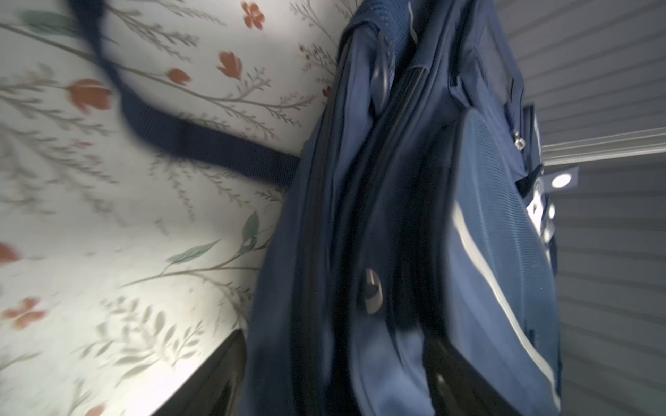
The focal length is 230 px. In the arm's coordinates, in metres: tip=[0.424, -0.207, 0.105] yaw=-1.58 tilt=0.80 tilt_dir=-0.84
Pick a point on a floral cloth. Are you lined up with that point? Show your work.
Floral cloth: at (135, 234)
Going straight down, the gripper lands at: (255, 291)
Offset right in the image ≈ -0.065 m
Offset up in the image ≈ 0.040 m
Image right, in the arm's axes = (cos(yaw), sin(yaw)) = (cos(-1.58), sin(-1.58)) = (-0.009, -1.000)
Image up, in the arm's axes = (-sin(yaw), cos(yaw)) = (1.000, -0.009)
Move = offset right * image right + offset up * image up = -0.065 * (-0.009, -1.000) + 0.040 * (1.000, -0.009) = (0.041, 0.065) m
New position = tip + move = (0.424, -0.207) + (0.041, 0.065) = (0.465, -0.142) m
Distance to move = sqrt(0.041^2 + 0.065^2) = 0.077 m
Lined up (within 0.02 m)? 0.077 >= 0.02, so no
